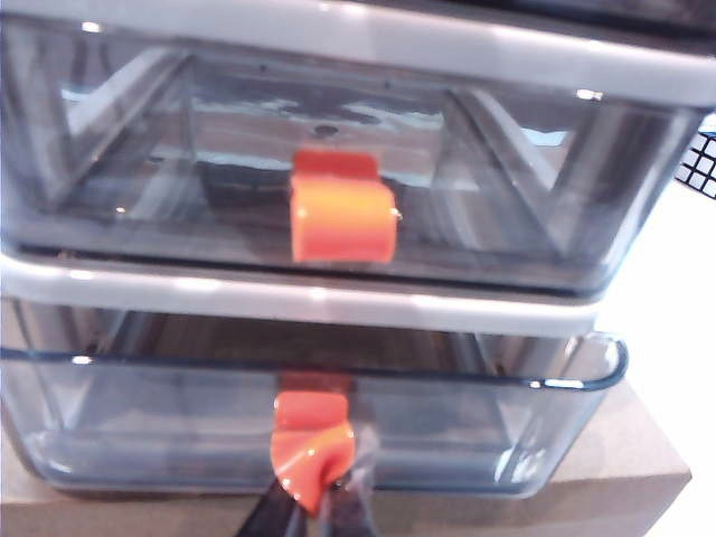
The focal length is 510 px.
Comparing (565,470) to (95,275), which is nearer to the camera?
(95,275)

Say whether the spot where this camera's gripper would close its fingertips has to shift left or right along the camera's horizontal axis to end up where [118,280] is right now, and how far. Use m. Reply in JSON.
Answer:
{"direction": "left", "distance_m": 0.039}

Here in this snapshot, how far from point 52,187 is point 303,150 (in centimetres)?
4.5

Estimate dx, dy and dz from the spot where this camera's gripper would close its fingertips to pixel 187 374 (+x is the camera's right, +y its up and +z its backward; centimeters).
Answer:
(-3.1, 1.5, -1.9)

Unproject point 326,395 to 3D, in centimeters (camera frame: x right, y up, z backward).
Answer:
(-1.0, -2.9, -11.8)

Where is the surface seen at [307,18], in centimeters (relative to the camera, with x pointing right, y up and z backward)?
(-0.9, 3.6, -7.4)

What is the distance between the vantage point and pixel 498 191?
0.336 feet

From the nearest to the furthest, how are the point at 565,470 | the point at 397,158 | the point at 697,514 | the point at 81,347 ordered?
the point at 397,158, the point at 81,347, the point at 565,470, the point at 697,514

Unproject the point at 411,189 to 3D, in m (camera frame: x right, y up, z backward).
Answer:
(0.009, 0.016, -0.100)

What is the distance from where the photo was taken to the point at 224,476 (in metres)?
0.13

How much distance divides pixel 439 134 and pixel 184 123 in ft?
0.15

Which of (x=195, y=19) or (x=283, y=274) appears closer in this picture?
(x=195, y=19)

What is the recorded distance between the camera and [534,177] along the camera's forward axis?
10.1 cm

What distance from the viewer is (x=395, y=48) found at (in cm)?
7.7

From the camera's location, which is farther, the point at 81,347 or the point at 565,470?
the point at 565,470

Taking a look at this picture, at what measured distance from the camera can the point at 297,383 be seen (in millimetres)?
116

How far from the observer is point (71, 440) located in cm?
12.5

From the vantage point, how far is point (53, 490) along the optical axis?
0.441ft

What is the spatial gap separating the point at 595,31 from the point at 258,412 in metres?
0.10

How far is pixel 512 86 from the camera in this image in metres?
0.09

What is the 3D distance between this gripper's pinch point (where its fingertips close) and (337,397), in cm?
2.4

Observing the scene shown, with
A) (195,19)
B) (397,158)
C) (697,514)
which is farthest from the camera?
(697,514)

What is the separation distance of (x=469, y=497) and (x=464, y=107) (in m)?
0.12

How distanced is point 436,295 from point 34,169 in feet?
0.26

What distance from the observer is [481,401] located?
0.12m

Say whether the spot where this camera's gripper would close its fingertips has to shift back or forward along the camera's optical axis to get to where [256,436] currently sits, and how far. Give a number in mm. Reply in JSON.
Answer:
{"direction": "forward", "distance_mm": 29}

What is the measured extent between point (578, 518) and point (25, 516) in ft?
0.53
